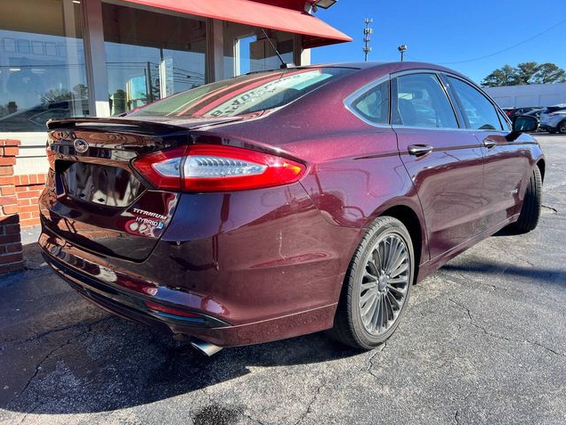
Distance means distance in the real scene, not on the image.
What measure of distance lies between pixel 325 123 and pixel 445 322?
163 cm

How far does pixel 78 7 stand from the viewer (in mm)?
6032

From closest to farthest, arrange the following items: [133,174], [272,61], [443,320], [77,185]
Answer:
1. [133,174]
2. [77,185]
3. [443,320]
4. [272,61]

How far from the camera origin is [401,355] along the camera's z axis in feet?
8.10

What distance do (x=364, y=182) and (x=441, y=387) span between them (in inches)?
44.0

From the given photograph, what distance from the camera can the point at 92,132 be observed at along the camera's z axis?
2.04 metres

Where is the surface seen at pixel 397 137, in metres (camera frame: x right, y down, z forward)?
(0.66, -0.43, 2.48)

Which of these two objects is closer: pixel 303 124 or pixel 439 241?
pixel 303 124

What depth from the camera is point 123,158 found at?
74.2 inches

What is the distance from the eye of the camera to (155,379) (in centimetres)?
225

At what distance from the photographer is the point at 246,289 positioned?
1.78 meters

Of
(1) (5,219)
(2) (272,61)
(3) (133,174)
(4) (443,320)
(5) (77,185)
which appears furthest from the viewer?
(2) (272,61)

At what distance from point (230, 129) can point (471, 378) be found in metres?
1.78

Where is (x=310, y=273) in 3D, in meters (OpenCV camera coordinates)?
(0.12, 0.28, 1.95)

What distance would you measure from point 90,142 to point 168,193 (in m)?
0.63

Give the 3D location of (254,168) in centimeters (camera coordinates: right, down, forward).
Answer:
(-12, -18, 176)

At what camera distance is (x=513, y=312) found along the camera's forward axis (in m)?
2.98

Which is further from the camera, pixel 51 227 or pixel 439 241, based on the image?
pixel 439 241

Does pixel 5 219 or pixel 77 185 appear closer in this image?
pixel 77 185

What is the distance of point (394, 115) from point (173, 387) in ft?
6.51

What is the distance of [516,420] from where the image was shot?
194 centimetres

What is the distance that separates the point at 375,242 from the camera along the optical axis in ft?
7.51

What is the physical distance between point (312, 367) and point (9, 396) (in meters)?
1.53
